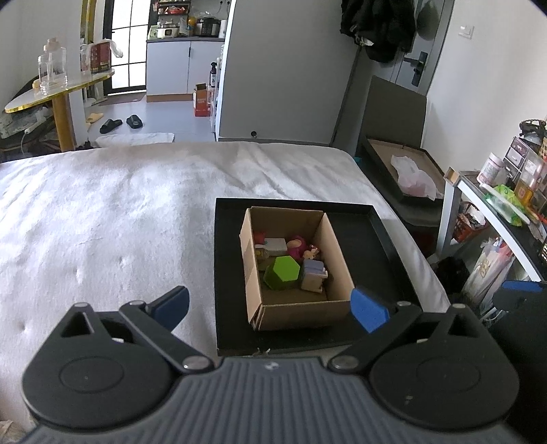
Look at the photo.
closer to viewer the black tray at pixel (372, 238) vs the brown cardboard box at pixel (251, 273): the brown cardboard box
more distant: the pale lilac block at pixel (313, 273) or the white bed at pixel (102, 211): the white bed
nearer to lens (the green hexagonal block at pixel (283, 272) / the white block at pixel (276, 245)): the green hexagonal block
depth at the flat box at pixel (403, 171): 871 mm
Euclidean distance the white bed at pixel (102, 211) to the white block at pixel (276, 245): 447 mm
